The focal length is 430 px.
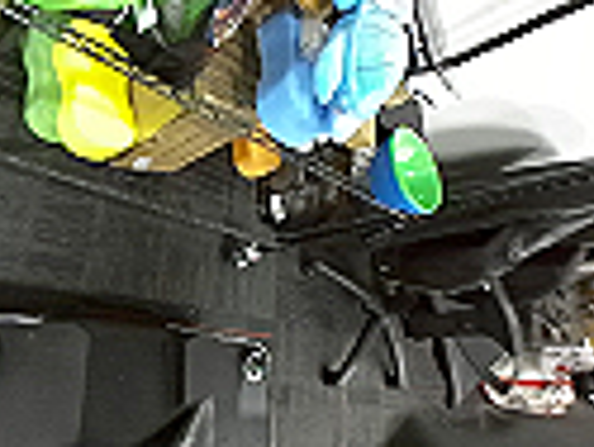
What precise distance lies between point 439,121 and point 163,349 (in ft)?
3.54

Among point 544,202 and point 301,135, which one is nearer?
point 301,135

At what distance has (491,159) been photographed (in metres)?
1.50

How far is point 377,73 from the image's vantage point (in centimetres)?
55.3

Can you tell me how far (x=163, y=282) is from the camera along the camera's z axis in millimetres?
1112

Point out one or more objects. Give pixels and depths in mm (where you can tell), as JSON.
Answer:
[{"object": "floor", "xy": [49, 240], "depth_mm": 914}, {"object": "green bowl", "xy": [406, 173]}, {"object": "blue plush toy", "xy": [330, 64], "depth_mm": 533}]

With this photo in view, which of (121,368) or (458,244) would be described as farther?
(458,244)

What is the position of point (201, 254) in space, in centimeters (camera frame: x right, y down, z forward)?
(-27.8, 9.0, 122.4)

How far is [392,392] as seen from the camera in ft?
5.89

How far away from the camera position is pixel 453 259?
1141mm

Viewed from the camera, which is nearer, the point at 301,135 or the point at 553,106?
the point at 301,135

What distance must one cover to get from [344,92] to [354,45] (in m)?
0.06

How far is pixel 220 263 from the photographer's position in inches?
49.96

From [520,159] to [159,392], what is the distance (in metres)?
1.33

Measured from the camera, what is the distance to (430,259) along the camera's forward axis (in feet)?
3.95

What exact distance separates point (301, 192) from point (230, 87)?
41.7 centimetres

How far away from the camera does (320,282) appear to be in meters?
1.60

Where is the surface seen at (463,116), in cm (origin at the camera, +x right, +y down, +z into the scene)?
(50.9, -32.9, 136.1)
